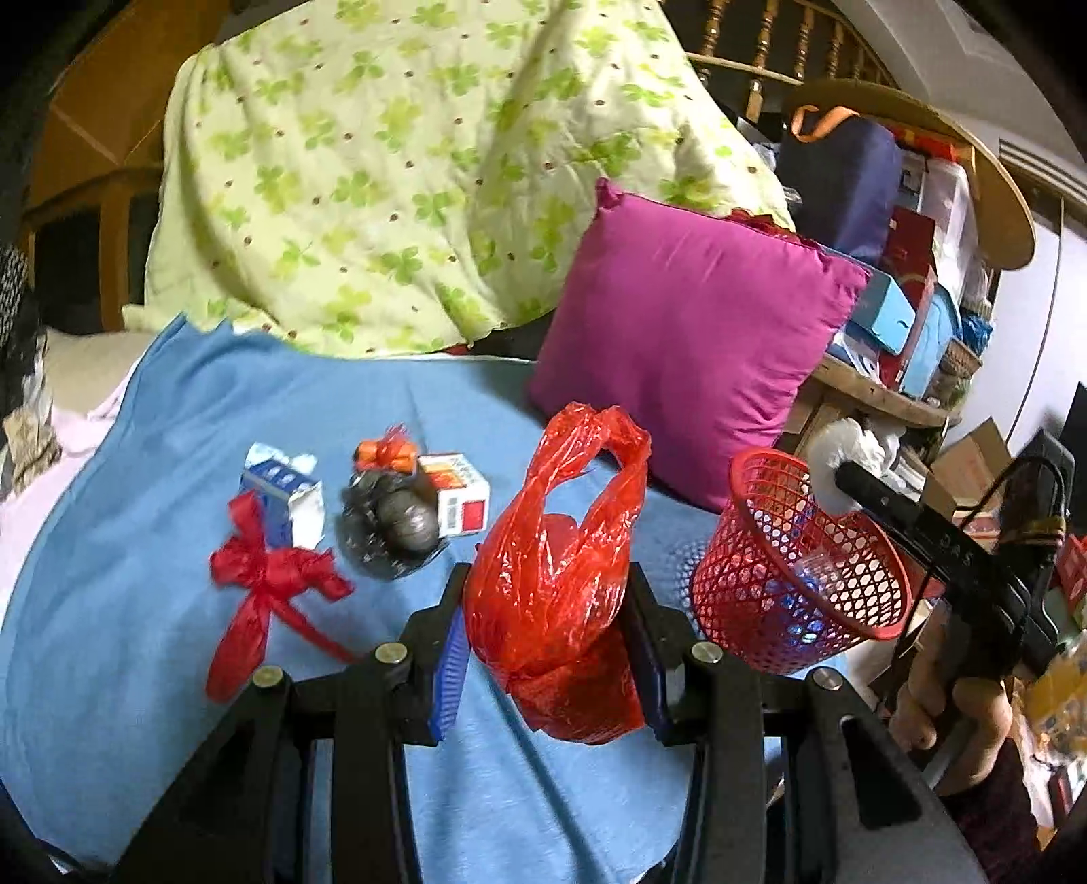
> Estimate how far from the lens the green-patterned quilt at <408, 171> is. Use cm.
I'd estimate 76.2 cm.
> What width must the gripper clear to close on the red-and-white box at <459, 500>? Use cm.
Close to 4.7 cm.
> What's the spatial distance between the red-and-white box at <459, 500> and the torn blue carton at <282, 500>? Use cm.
Looks like 15.5 cm.
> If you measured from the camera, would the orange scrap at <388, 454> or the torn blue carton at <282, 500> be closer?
The torn blue carton is in front.
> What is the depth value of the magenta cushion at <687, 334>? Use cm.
Roughly 43.7 cm from the viewpoint.
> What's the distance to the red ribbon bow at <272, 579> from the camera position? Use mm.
Its depth is about 267 mm.
